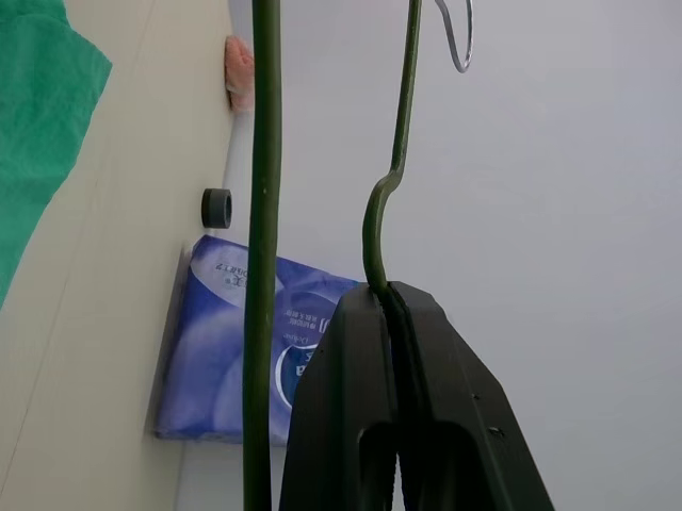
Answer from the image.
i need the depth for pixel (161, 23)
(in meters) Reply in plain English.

The range from the camera to pixel (161, 23) is 0.396 meters.

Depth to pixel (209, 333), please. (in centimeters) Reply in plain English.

From the lens, pixel (209, 333) is about 48.0 centimeters away.

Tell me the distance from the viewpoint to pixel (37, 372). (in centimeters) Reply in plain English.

Measured from the camera, pixel (37, 372) is 24.5 centimeters away.

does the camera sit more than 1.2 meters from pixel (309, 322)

No.

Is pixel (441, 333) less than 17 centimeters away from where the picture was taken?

Yes.

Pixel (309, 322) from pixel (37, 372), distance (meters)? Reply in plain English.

Between pixel (309, 322) and pixel (37, 372), the distance is 0.349 meters.

